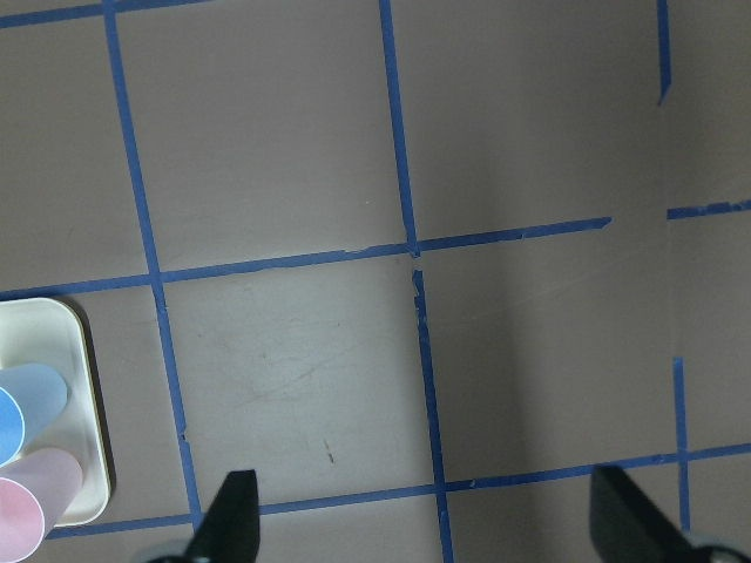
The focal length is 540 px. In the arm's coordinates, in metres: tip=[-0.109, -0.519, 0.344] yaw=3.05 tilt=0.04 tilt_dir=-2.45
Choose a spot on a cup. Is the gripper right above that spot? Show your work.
Cup: pixel (40, 483)
Going straight down, the gripper lands at: (385, 312)
Error right in the image ≈ -0.301 m
Error up in the image ≈ -0.135 m
Image right, in the arm's axes = (cos(yaw), sin(yaw)) = (cos(3.05), sin(3.05)) = (-0.996, 0.091)
Image up, in the arm's axes = (-sin(yaw), cos(yaw)) = (-0.091, -0.996)
Move = error right × image right + error up × image up = -0.301 × (-0.996, 0.091) + (-0.135) × (-0.091, -0.996) = (0.312, 0.107) m
New position = tip + move = (-0.109, -0.519) + (0.312, 0.107) = (0.203, -0.412) m
Length of the move = √(0.312² + 0.107²) = 0.330 m
Lined up (within 0.02 m)? 0.330 ≥ 0.02, so no
